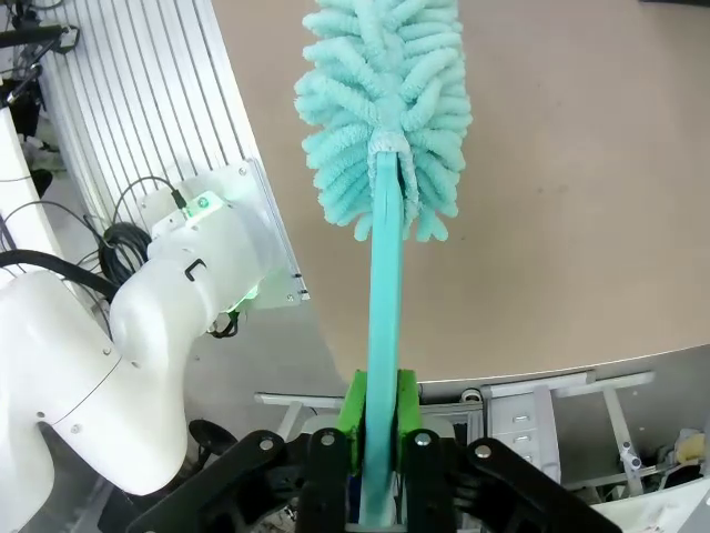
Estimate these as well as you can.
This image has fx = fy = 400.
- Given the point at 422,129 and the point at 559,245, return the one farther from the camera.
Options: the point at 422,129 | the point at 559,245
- the point at 559,245
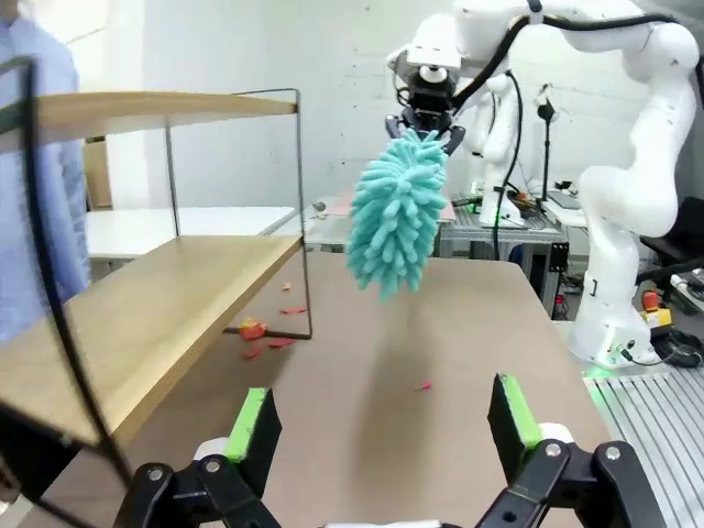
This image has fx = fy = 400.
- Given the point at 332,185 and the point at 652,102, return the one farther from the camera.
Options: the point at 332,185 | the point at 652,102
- the point at 332,185
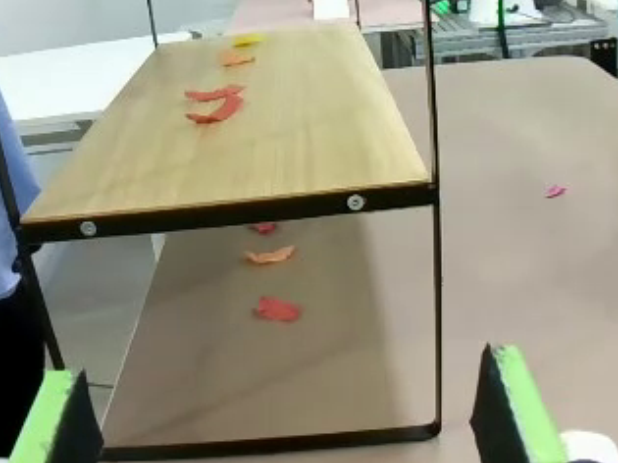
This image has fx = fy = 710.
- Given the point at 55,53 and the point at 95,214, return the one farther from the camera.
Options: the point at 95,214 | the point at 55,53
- the point at 55,53
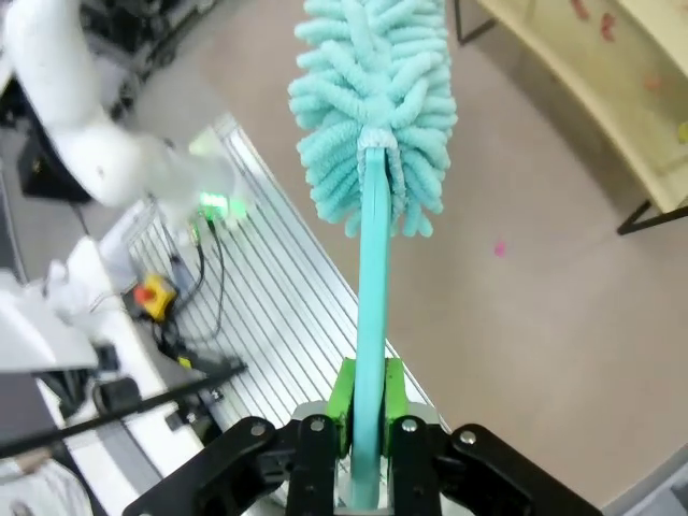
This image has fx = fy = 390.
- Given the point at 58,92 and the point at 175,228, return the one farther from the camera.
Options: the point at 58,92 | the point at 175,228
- the point at 175,228
